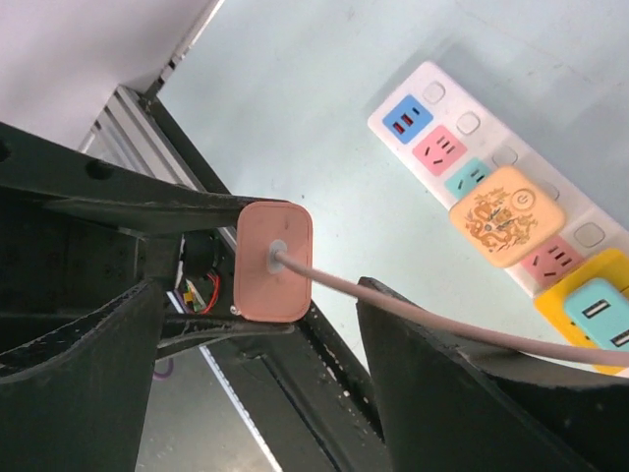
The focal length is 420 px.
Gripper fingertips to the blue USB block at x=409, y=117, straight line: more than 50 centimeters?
no
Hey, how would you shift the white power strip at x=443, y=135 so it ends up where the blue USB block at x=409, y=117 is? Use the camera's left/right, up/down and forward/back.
left 2.4 centimeters, then up 2.0 centimeters, then forward 1.7 centimeters
